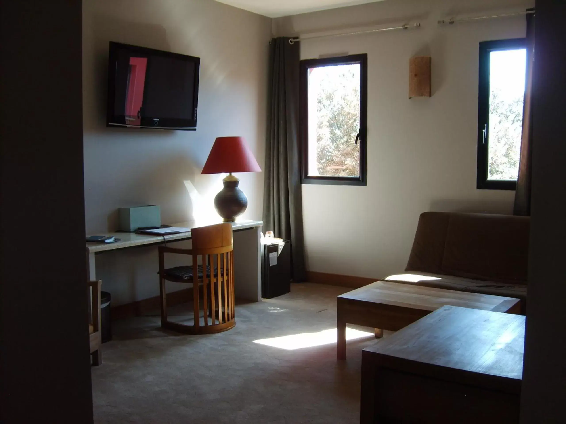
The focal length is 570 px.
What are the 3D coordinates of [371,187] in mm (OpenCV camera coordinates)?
(798, -217, 5141)

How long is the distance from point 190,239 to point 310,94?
196cm

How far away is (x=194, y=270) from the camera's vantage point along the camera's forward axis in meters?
3.85

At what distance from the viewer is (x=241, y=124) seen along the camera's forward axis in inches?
209

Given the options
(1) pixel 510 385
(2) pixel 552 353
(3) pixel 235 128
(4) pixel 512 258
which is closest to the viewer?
(2) pixel 552 353

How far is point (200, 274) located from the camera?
13.0 feet

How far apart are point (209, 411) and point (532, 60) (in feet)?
11.1

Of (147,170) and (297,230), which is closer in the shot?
(147,170)

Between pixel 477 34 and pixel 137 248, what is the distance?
3.13m

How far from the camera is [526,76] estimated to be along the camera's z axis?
4223 millimetres

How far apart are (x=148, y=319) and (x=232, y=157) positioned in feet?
4.65

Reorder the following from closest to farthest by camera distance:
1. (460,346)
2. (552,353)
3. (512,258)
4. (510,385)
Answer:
(552,353), (510,385), (460,346), (512,258)

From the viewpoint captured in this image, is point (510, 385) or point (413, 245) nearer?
point (510, 385)

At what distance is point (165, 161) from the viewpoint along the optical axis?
15.0 ft

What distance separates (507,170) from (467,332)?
9.85 ft

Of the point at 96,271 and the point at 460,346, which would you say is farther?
the point at 96,271

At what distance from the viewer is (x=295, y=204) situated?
549cm

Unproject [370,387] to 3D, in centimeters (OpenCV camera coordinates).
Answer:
(24, 50, 161)

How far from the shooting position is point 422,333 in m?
1.84

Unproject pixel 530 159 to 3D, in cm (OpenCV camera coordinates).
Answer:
(183, -39, 423)

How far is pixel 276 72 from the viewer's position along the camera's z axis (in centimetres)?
549

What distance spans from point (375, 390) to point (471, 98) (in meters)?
3.52

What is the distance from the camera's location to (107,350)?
11.8 feet
